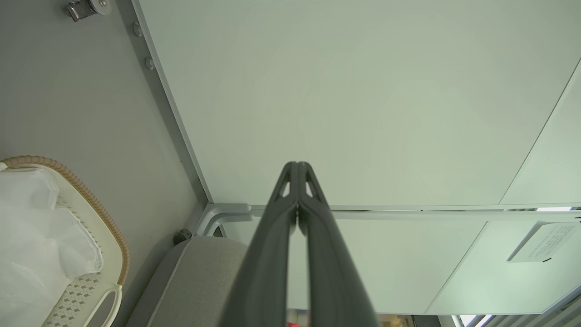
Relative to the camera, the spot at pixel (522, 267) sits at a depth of 39.8 inches.
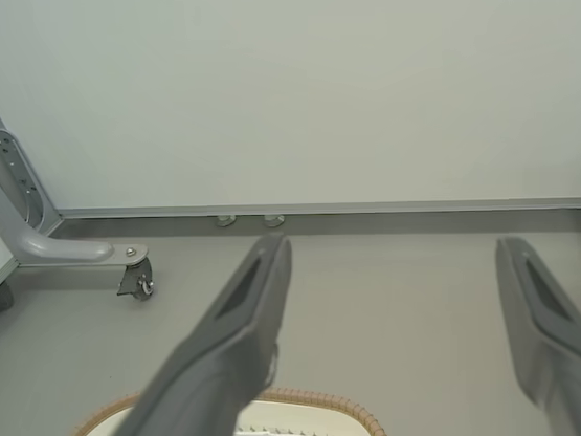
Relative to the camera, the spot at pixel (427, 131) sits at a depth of 28.2 inches.
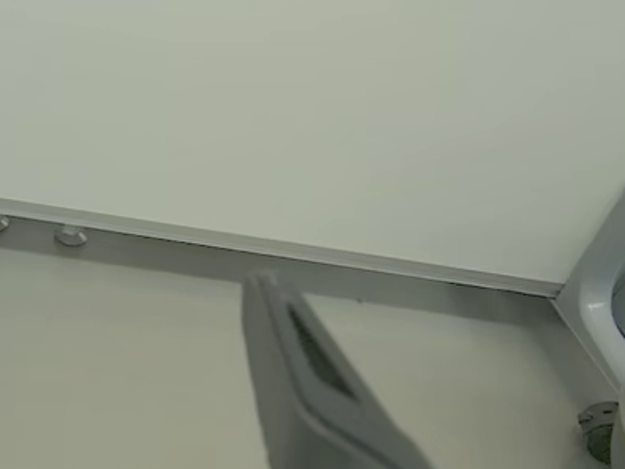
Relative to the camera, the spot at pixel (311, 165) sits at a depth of 32.3 inches.
